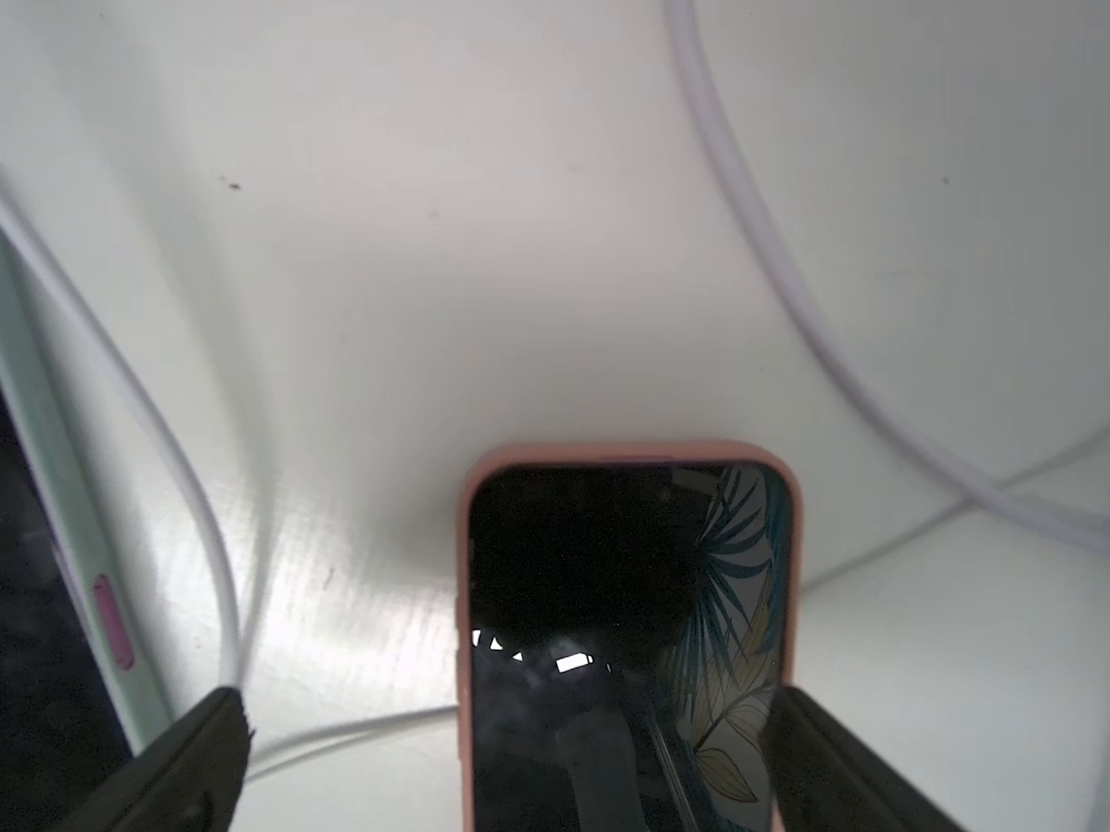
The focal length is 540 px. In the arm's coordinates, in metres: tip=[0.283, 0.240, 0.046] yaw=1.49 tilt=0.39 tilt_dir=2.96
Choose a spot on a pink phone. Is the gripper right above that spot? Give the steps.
Pink phone: at (630, 642)
Spot straight below the gripper: (503, 639)
Offset right in the picture ~ 0.029 m
Offset up in the picture ~ -0.002 m
Picture right, in the arm's axes = (cos(yaw), sin(yaw)) = (cos(1.49), sin(1.49)) = (0.081, 0.997)
Picture up, in the arm's axes = (-sin(yaw), cos(yaw)) = (-0.997, 0.081)
Move = offset right * picture right + offset up * picture up = 0.029 * (0.081, 0.997) + (-0.002) * (-0.997, 0.081) = (0.004, 0.029) m
New position = tip + move = (0.283, 0.240) + (0.004, 0.029) = (0.287, 0.269) m
Distance to move = sqrt(0.004**2 + 0.029**2) = 0.029 m
Lined up (within 0.02 m)? 0.029 >= 0.02, so no
